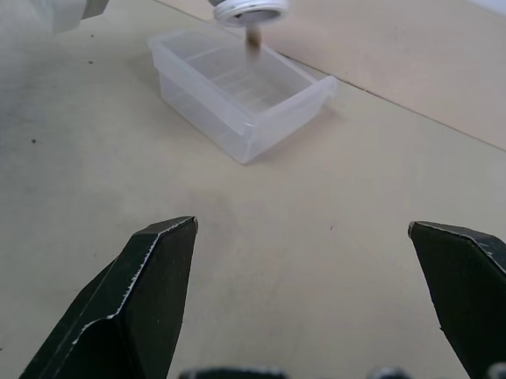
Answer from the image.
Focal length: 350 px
Q: Estimate the distance from the camera to the box. (Unit: cm) Answer in a sentence.
A: From the viewpoint of this photo, the box is 27.6 cm away.
Q: Let's figure out how wide the box is. (Unit: cm) Answer in a sentence.
A: The box measures 11.7 cm across.
